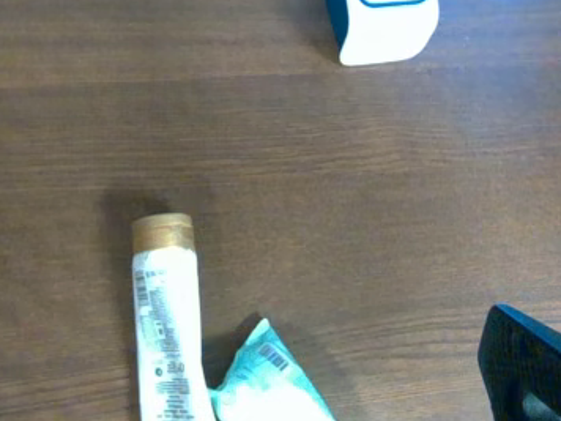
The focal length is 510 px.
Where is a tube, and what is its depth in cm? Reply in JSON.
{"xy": [175, 407], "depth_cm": 34.8}
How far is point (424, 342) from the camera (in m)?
0.424
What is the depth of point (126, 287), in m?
0.409
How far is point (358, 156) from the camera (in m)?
0.476
